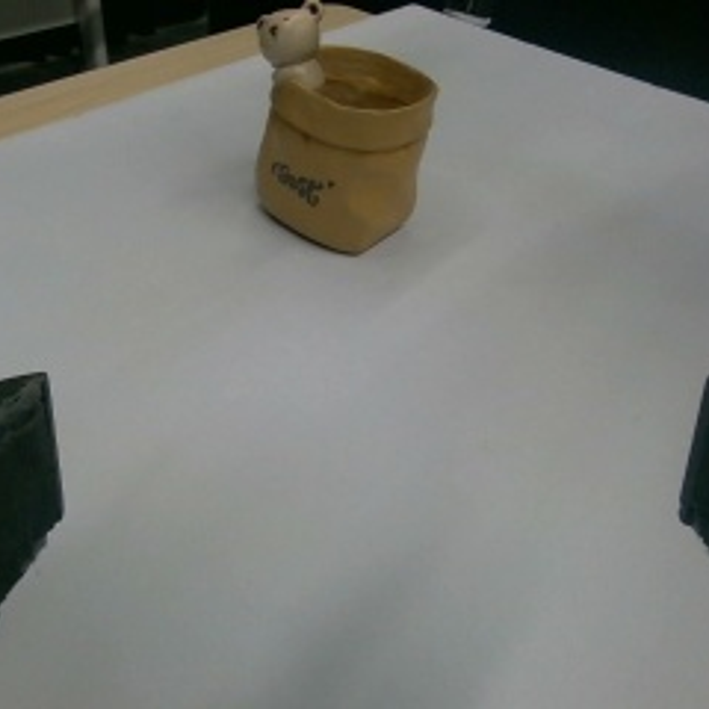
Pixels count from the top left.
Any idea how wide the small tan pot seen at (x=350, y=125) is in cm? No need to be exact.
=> 7
